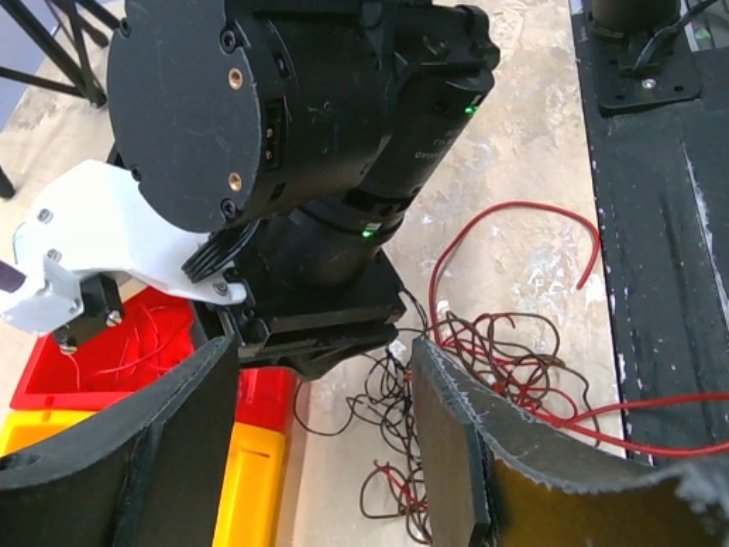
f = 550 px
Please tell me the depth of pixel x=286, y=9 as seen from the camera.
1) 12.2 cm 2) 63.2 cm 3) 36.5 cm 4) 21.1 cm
1
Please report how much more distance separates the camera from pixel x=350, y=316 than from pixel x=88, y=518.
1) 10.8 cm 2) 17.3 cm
2
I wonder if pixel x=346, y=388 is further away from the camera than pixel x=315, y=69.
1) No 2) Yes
2
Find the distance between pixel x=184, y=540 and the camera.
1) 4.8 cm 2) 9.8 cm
2
